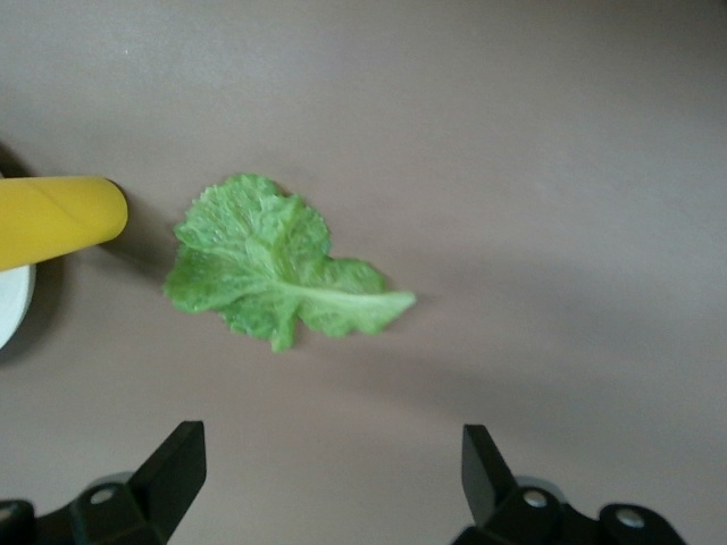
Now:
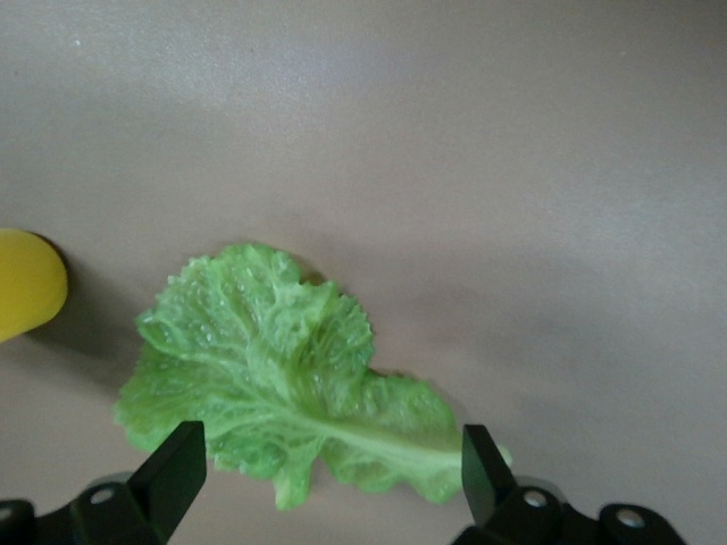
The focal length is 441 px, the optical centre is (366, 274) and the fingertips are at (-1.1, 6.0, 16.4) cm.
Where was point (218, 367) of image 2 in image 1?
[228, 257]
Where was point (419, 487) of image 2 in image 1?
[360, 323]
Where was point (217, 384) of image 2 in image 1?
[228, 269]
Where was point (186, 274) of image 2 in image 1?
[204, 197]
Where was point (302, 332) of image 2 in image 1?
[280, 227]
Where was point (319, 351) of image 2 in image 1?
[293, 244]
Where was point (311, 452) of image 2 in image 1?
[291, 307]
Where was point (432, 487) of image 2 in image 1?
[367, 319]
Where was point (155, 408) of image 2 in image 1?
[189, 285]
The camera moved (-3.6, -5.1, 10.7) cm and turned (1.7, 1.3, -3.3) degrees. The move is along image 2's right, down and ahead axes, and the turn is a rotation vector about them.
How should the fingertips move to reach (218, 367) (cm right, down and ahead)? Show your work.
Match in image 1: (228, 257)
Lens distortion: small
Corrected for the turn = (228, 257) rotated by (-1.7, -1.3, 3.3) degrees = (218, 262)
Shift in y = 262 - 367 = -105 px
Pixels from centre = 262 - 274 = -12 px
Depth = (focal length · move down - pixels from centre · move ahead) / shift = (441 · (-5.1) - (-12) · 10.7) / (-105) = (-2249.1 - (-128.4)) / (-105) = -2120.7 / (-105) = 20.2 cm
Right of the camera = (x - centre x) · depth / focal length = (218 - 366) · 20.2 / 441 = -6.8 cm
Down from the camera = (y - centre y) · depth / focal length = (367 - 274) · 20.2 / 441 = 4.3 cm
From the fingertips = (right, down, depth) - fingertips = (-6.8, 4.3, 20.2) - (-1.1, 6.0, 16.4) = (-5.7, -1.7, 3.8) cm
Would the fingertips close on that exact spot? no
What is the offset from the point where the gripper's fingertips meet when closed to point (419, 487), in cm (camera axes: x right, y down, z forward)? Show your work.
Match in image 1: (360, 323)
Lens distortion: small
Corrected for the turn = (360, 323) rotated by (-1.7, -1.3, 3.3) degrees = (347, 336)
Shift in y = 336 - 487 = -151 px
Pixels from centre = 336 - 274 = 62 px
Depth = (focal length · move down - pixels from centre · move ahead) / shift = (441 · (-5.1) - 62 · 10.7) / (-151) = (-2249.1 - 663.4) / (-151) = -2912.5 / (-151) = 19.3 cm
Right of the camera = (x - centre x) · depth / focal length = (419 - 366) · 19.3 / 441 = 2.3 cm
Down from the camera = (y - centre y) · depth / focal length = (487 - 274) · 19.3 / 441 = 9.3 cm
From the fingertips = (right, down, depth) - fingertips = (2.3, 9.3, 19.3) - (-1.1, 6.0, 16.4) = (3.4, 3.3, 2.9) cm
Would the fingertips close on that exact spot? no
